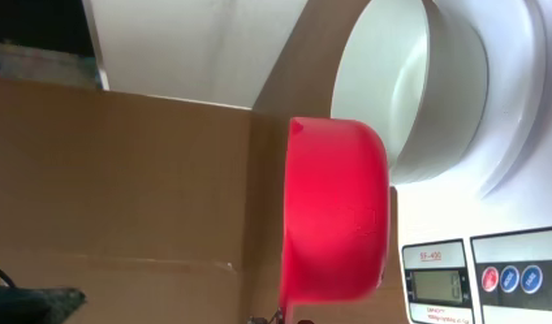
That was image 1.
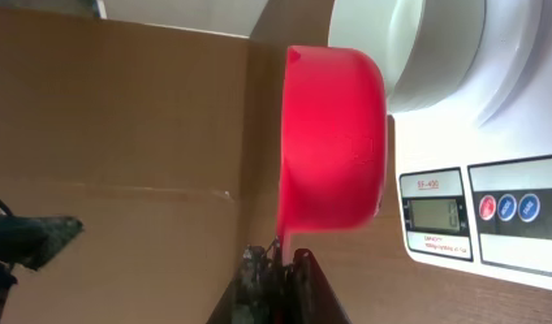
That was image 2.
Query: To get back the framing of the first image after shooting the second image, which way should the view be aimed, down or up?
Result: up
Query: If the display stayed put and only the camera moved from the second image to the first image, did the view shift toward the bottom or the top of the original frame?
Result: the top
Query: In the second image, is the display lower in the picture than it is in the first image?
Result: no
